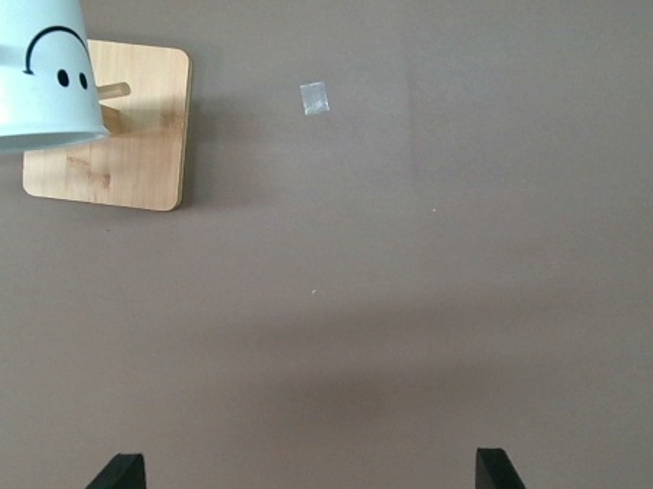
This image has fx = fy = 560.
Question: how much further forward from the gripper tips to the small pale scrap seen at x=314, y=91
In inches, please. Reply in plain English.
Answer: Measured along the approach axis, the fingertips are short of the small pale scrap seen at x=314, y=91 by 16.0 inches.

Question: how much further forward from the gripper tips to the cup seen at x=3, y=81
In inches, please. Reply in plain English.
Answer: Measured along the approach axis, the fingertips are short of the cup seen at x=3, y=81 by 5.0 inches.

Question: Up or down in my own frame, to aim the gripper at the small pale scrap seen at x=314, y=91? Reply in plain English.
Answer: To aim directly at the small pale scrap seen at x=314, y=91, the end effector must shift, in its own frame, up.

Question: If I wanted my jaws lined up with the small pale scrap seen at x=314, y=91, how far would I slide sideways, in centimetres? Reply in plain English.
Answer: Taken left-right from the claw, the small pale scrap seen at x=314, y=91 is located 2.5 centimetres left.

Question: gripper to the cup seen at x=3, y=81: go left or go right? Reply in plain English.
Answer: To grasp the cup seen at x=3, y=81, the jaws have to slide left.

